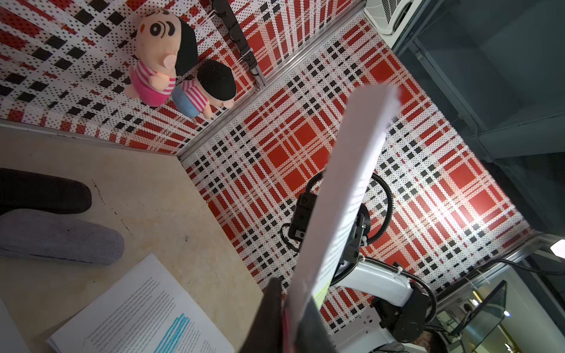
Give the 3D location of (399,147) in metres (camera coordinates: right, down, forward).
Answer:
(0.437, -0.098, 0.761)

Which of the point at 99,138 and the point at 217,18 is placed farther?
the point at 99,138

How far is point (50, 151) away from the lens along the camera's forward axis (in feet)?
1.322

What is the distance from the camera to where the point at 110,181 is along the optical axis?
0.478 metres

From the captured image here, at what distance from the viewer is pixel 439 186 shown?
739 mm

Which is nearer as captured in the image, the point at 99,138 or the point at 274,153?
the point at 99,138

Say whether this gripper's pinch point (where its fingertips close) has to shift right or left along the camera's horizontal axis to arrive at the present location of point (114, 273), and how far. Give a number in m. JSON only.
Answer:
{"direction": "left", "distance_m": 0.320}

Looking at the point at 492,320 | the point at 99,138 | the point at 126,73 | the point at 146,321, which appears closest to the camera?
the point at 146,321

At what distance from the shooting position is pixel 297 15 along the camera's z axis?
62.8 cm

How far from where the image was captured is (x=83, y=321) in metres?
0.296

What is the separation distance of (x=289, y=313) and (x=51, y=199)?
466 mm

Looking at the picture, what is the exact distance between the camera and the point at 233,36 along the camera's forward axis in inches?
19.46

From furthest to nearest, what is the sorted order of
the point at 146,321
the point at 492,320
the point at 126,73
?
1. the point at 492,320
2. the point at 126,73
3. the point at 146,321

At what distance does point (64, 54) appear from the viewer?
14.61 inches

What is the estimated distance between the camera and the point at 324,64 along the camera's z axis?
0.810 m

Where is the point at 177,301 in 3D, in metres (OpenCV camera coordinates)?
(-0.242, 0.266, 0.443)

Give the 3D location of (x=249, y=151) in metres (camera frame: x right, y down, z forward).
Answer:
(-0.155, -0.094, 0.856)

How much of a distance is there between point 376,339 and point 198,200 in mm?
668

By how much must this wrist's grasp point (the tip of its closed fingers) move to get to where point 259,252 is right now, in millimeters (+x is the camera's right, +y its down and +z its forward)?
(-108, 260, 744)

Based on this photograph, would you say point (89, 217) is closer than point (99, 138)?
Yes

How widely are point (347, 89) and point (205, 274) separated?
789 millimetres

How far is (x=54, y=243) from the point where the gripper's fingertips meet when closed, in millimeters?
400

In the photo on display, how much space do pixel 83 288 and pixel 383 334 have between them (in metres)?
0.566

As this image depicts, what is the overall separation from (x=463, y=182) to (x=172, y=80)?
97.2 cm

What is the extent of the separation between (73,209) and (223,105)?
1.264 feet

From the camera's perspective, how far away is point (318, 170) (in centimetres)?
81.2

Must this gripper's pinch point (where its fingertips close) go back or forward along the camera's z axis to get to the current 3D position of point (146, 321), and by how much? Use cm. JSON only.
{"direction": "forward", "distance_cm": 27.3}
